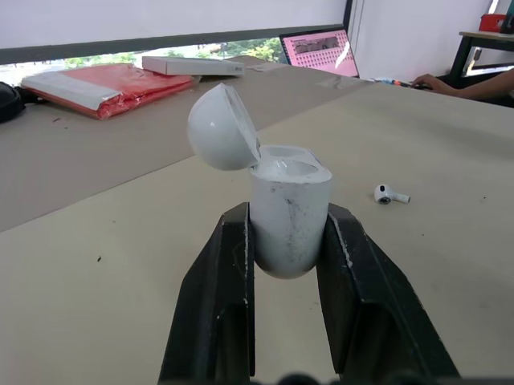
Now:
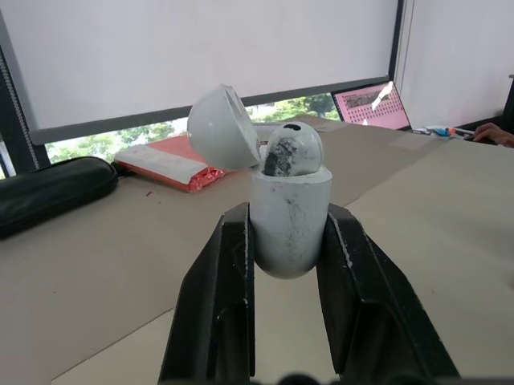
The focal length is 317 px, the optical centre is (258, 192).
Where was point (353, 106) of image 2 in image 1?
[302, 51]
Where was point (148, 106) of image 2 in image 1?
[74, 36]
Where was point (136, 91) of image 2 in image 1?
[57, 17]
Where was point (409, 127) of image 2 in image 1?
[357, 76]
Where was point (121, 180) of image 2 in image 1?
[28, 107]
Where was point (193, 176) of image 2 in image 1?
[102, 102]
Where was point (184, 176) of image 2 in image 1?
[94, 102]
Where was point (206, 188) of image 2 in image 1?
[118, 116]
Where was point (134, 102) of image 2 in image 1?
[57, 29]
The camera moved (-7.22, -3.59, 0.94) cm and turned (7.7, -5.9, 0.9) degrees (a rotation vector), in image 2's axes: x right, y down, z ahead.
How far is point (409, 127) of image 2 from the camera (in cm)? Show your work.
Match in image 1: (357, 76)
Lens distortion: small
Without the rotation = (357, 76) rotated by (-7.7, 5.9, -0.9) degrees = (388, 117)
Shift in x = 388 - 409 = -21 px
Pixels from centre = 388 - 258 = 130 px
Depth = (focal length * move right - pixels from centre * move ahead) / shift = (317 * (-7.22) - 130 * 0.94) / (-21) = (-2288.74 - 122.2) / (-21) = -2410.94 / (-21) = 114.8 cm
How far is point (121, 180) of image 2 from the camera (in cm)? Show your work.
Match in image 1: (28, 107)
Lens distortion: small
Without the rotation = (28, 107) rotated by (-7.7, 5.9, -0.9) degrees = (78, 158)
Shift in x = 78 - 121 = -43 px
Pixels from centre = 78 - 258 = -180 px
Depth = (focal length * move right - pixels from centre * move ahead) / shift = (317 * (-7.22) - (-180) * 0.94) / (-43) = (-2288.74 - (-169.2)) / (-43) = -2119.54 / (-43) = 49.3 cm
